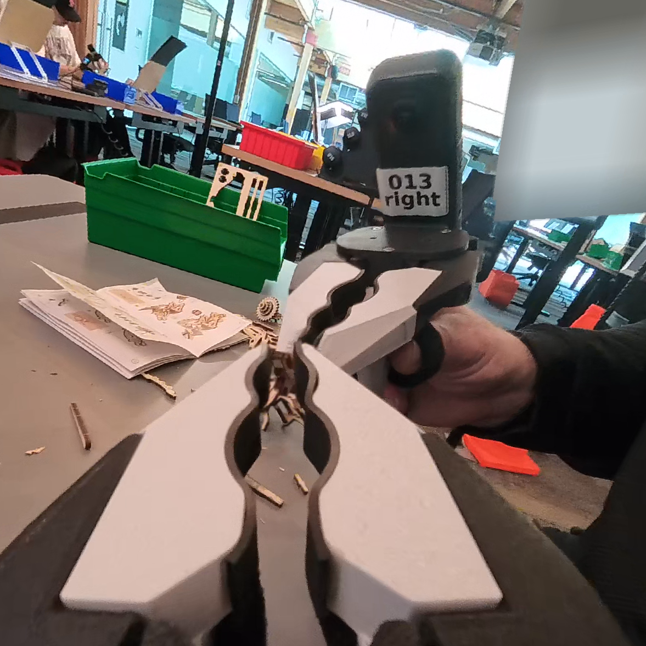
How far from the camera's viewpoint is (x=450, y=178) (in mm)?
260

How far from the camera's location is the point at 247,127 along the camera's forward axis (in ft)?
6.133

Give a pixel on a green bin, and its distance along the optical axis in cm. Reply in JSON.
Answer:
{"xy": [185, 221], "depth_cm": 63.3}

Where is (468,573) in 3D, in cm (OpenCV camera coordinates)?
(2.2, 3.8, 6.3)

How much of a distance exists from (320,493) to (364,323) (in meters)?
0.111

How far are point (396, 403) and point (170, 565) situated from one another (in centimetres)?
20.1

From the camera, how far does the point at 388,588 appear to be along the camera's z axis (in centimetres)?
6.0

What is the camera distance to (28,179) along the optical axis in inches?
33.39

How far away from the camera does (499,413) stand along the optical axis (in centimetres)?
30.6

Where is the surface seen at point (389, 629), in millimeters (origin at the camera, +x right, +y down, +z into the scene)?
(9, 41, 54)

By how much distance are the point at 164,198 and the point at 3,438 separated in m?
0.430

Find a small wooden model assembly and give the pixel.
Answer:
[280, 392]

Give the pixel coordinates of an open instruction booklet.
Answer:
(146, 318)

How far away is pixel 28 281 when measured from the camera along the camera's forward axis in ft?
1.548

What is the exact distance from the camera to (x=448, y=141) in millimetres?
246

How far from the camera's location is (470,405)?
0.295 meters

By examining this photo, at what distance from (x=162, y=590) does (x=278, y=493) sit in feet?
0.861
